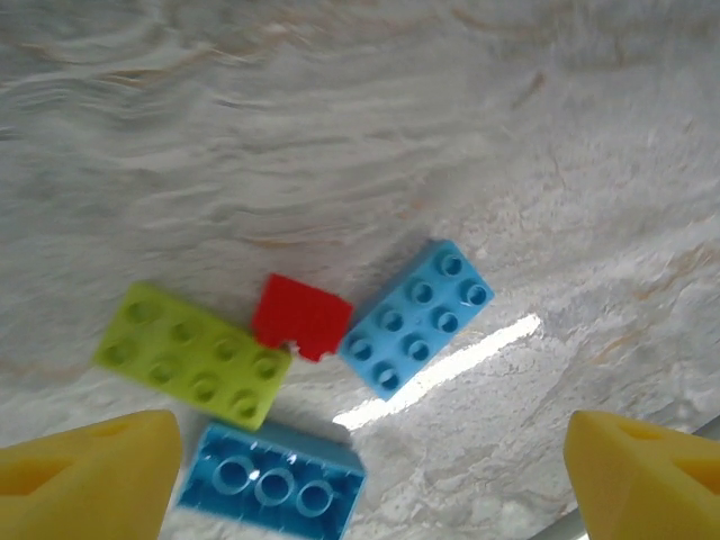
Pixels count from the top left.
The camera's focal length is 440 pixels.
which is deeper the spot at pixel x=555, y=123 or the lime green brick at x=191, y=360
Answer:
The spot at pixel x=555, y=123
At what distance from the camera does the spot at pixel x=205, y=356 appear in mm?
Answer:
Roughly 159 millimetres
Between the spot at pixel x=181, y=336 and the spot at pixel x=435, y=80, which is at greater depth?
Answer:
The spot at pixel x=435, y=80
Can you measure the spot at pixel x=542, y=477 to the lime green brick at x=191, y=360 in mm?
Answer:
Roughly 172 millimetres
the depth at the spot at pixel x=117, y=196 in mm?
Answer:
Roughly 168 millimetres
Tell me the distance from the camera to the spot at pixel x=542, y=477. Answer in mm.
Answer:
Roughly 212 millimetres
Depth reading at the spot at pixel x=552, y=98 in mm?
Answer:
Roughly 205 millimetres
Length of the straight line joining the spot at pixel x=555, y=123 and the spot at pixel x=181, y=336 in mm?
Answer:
Roughly 187 millimetres
